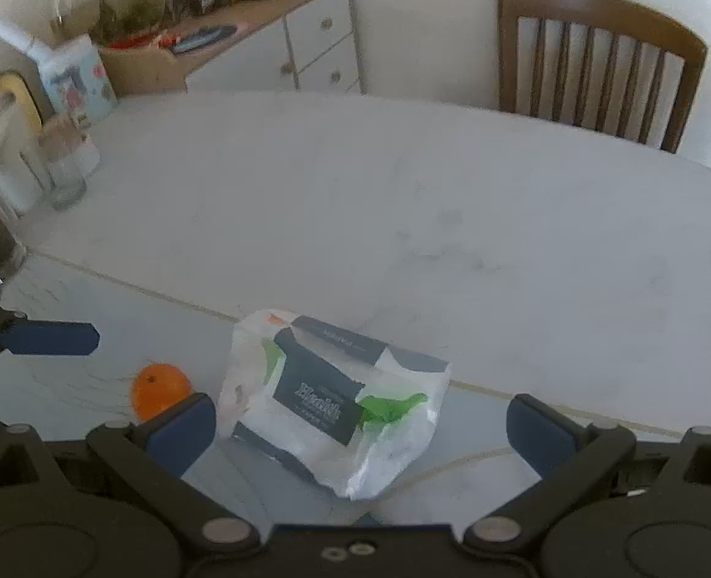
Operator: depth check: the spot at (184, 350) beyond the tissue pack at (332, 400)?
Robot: yes
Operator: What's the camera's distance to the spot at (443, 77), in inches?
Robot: 40.3 inches
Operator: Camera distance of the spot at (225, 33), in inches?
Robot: 25.7 inches
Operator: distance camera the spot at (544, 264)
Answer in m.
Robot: 0.290 metres
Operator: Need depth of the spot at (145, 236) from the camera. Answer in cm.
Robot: 36.5 centimetres
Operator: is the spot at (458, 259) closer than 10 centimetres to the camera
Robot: no
